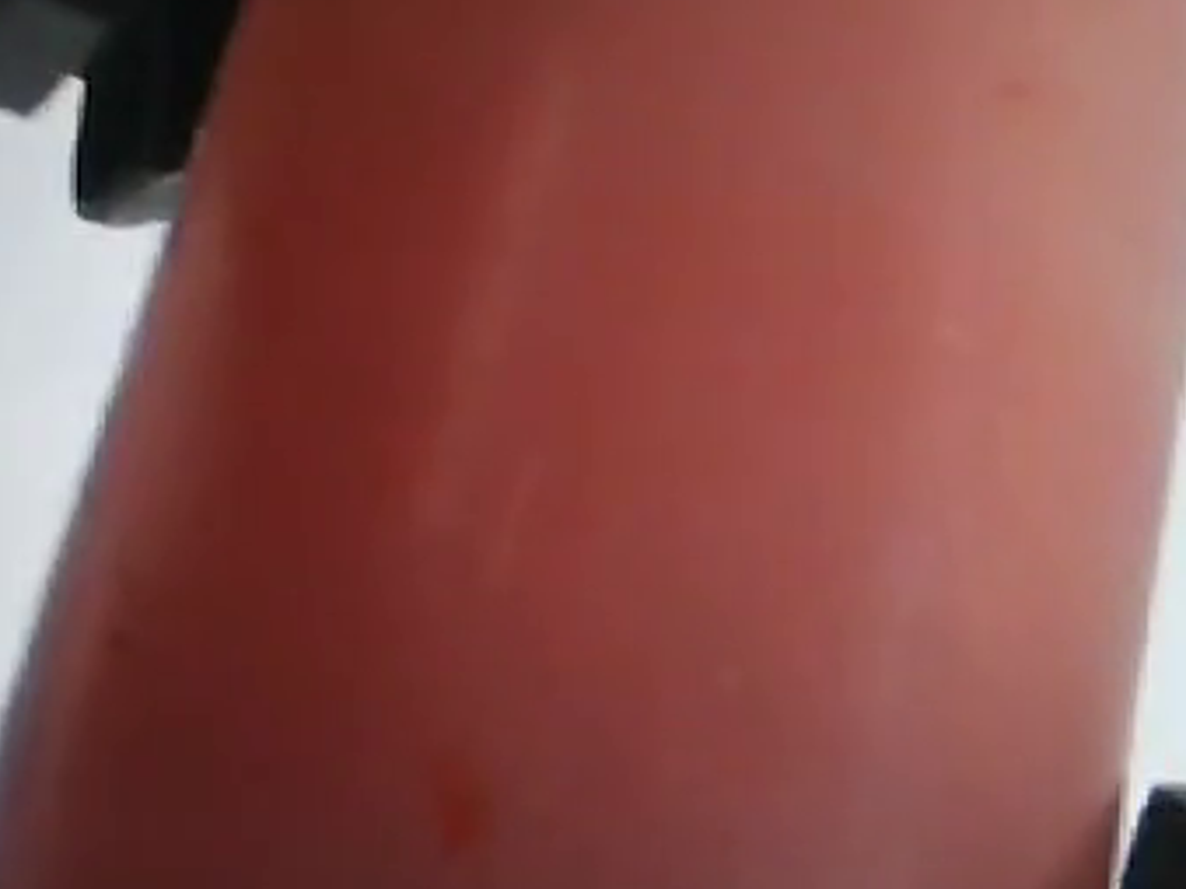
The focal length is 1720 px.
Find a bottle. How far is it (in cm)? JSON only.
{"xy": [589, 624], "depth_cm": 9.0}
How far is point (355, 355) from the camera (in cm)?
9.6
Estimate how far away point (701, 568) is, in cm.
9.1
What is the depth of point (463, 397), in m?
0.093
